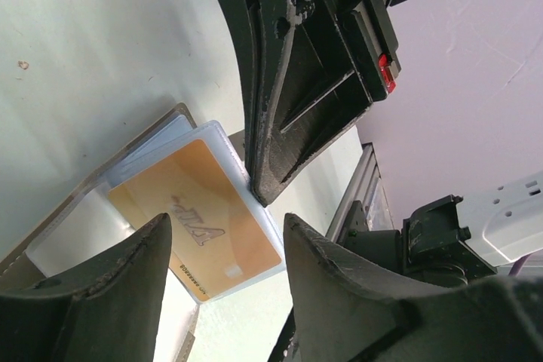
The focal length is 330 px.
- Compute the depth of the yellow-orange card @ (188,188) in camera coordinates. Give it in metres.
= 0.155
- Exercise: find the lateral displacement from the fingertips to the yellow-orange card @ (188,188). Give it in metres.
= left by 0.018
